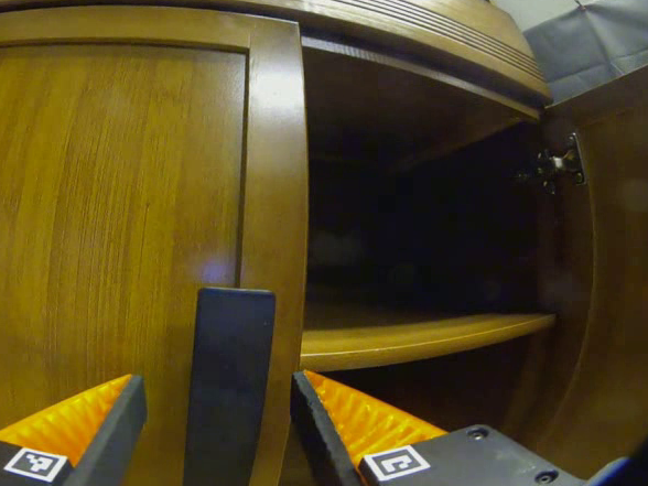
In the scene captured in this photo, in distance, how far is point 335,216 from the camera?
577 millimetres

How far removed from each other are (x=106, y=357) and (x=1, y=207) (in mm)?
100

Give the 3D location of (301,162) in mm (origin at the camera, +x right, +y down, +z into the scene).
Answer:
(-11, -47, 177)

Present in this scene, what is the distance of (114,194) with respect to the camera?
0.465 feet

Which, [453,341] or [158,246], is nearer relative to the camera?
[158,246]

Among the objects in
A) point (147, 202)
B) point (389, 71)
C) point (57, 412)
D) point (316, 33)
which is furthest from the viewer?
point (389, 71)

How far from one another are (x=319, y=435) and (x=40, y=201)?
166 millimetres

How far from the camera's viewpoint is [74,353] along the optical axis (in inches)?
5.09

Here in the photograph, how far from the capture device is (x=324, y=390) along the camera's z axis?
5.22 inches

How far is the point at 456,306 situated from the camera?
450 millimetres

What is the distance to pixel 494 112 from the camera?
0.988ft

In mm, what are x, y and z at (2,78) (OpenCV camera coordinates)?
(-170, -104, 113)

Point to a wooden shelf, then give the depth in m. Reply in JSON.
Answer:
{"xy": [417, 334], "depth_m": 0.287}

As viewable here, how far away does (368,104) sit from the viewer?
30.9 centimetres

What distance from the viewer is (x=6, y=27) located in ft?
0.35

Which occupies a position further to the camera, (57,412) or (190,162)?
(190,162)

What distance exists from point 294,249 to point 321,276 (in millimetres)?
404

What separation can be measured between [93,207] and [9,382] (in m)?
0.12
